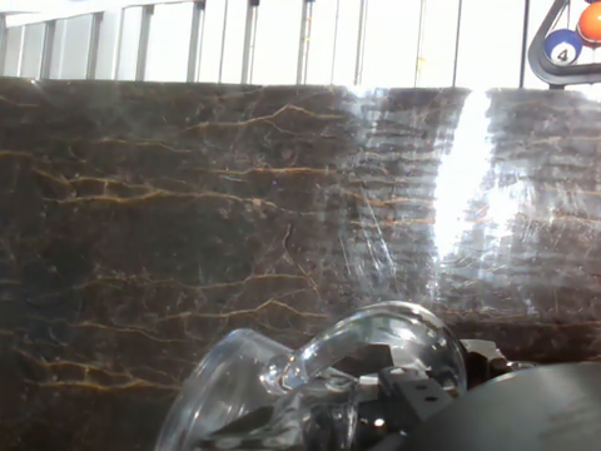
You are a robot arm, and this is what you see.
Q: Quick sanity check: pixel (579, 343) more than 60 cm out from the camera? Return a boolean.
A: false
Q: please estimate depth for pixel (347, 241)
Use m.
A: It's about 0.410 m away.
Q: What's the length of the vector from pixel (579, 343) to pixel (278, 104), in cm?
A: Looks like 27.2 cm.
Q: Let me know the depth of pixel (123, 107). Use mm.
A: It's 470 mm away.
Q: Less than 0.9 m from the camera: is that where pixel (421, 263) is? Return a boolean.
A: true
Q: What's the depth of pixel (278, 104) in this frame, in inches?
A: Close to 17.0 in.
